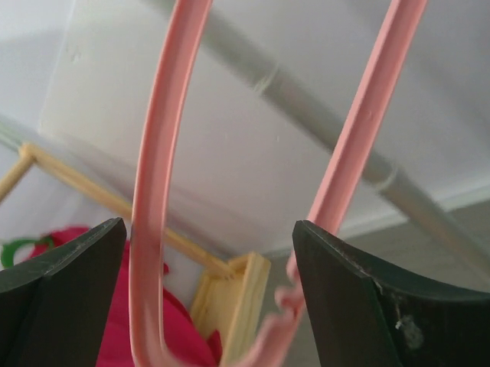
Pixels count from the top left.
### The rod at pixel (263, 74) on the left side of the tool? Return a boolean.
False

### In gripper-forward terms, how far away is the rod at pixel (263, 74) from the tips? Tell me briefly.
Roughly 10.9 centimetres ahead of the tips.

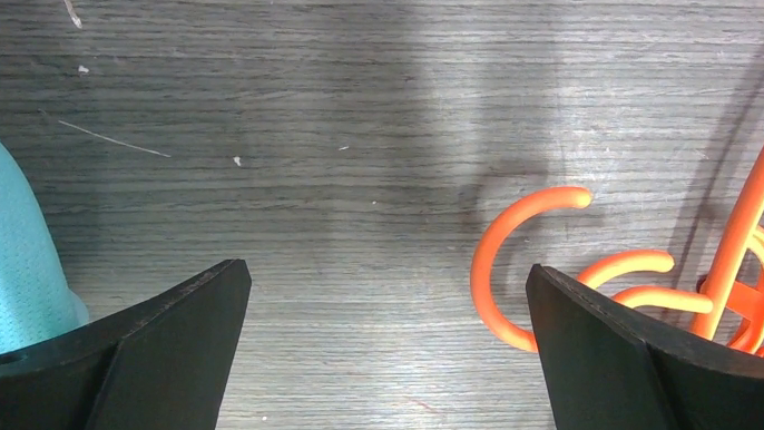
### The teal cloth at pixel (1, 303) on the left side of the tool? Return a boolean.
True

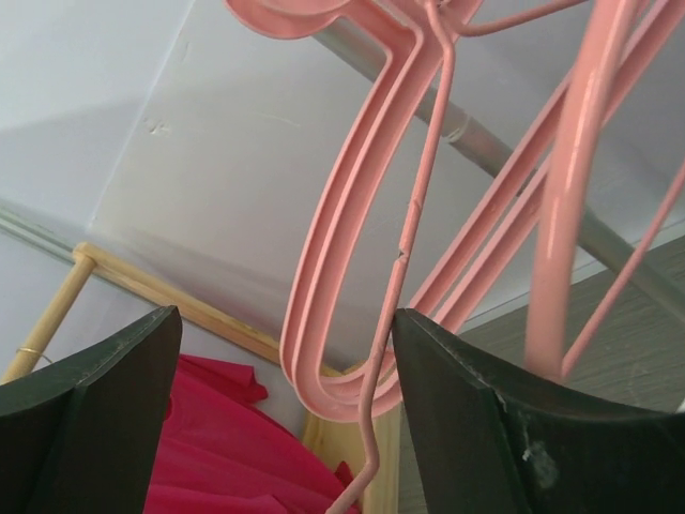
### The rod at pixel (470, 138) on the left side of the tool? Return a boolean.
False

